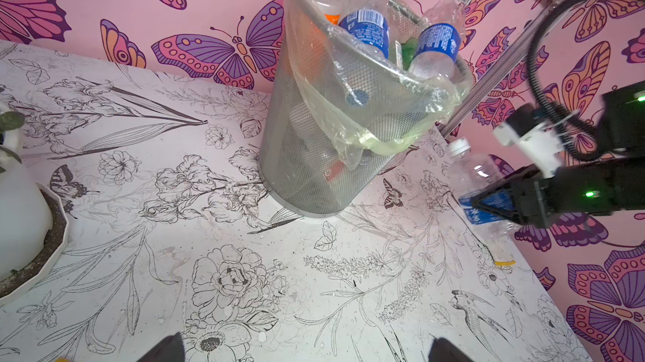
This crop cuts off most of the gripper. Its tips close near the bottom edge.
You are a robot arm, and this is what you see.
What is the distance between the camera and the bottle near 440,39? 32.2cm
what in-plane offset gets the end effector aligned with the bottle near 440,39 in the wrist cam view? 17.1cm to the right, 12.4cm up
